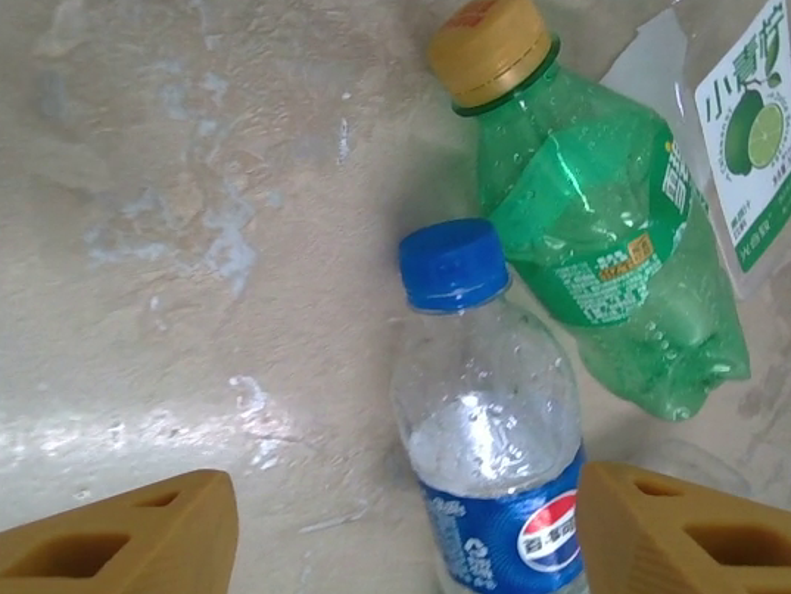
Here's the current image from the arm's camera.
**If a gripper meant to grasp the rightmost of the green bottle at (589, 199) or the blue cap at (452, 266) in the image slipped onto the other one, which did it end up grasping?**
The blue cap

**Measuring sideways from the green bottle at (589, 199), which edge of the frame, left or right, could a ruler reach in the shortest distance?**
Right

